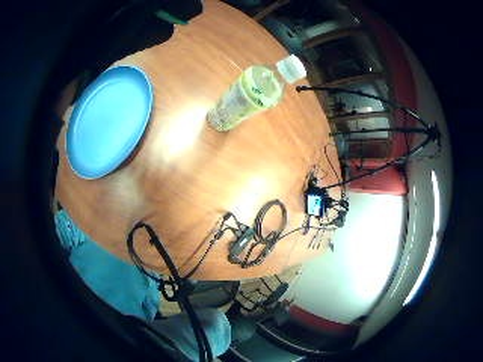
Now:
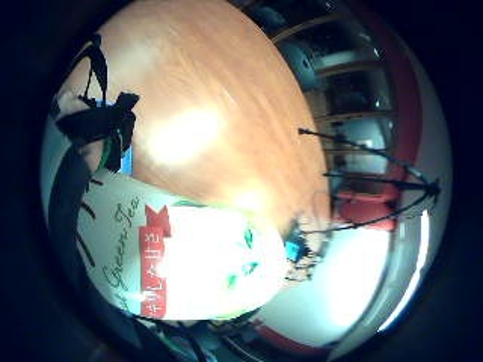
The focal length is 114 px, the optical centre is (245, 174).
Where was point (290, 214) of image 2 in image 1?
[305, 167]
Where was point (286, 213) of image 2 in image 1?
[301, 165]
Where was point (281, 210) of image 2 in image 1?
[296, 161]
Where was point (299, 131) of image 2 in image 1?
[298, 90]
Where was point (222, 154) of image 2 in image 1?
hidden
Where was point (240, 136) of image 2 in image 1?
hidden
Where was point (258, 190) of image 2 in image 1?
[271, 136]
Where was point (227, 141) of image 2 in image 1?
hidden
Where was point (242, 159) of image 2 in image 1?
hidden
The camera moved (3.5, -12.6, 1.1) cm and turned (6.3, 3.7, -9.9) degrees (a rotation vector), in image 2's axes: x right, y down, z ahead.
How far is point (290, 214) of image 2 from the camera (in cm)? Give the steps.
In image 1: (305, 167)
Lens distortion: too large to triangulate
Depth by eye: about 51.8 cm
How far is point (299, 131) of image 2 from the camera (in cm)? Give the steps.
In image 1: (298, 90)
Lens distortion: too large to triangulate
Depth by eye: about 55.2 cm
